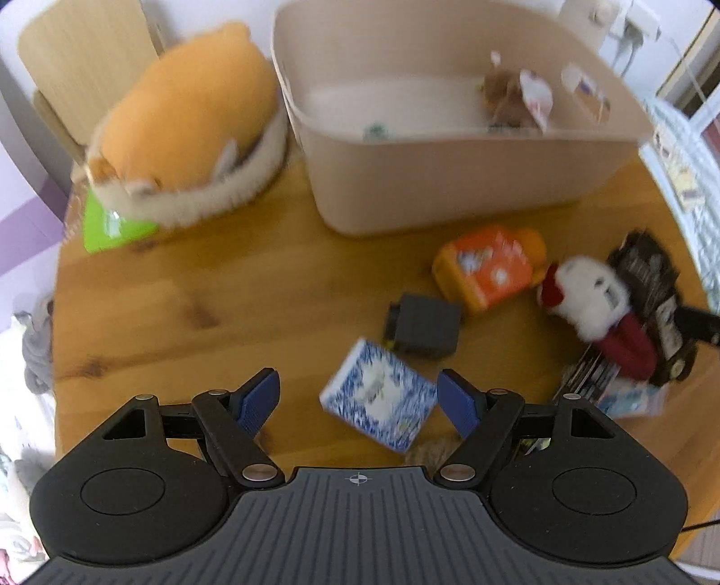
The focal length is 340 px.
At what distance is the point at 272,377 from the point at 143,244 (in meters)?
0.160

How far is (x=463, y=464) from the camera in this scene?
6.5cm

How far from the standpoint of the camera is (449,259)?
0.648 ft

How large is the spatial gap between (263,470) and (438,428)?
0.154 metres

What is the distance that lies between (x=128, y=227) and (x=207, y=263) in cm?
8.2

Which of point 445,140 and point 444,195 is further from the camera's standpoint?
point 444,195

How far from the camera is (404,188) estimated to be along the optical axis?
0.169m

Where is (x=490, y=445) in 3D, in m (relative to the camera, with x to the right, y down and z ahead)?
(0.031, 0.034, 0.070)

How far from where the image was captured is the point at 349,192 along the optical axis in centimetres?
16.7

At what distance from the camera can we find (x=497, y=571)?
36 mm

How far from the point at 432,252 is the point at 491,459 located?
17.3 centimetres

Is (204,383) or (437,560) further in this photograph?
(204,383)

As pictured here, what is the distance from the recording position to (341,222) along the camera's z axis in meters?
0.199

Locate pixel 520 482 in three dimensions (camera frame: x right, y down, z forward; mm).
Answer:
(33, 37, 55)

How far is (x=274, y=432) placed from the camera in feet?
0.575

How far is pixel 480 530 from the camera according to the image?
0.045m
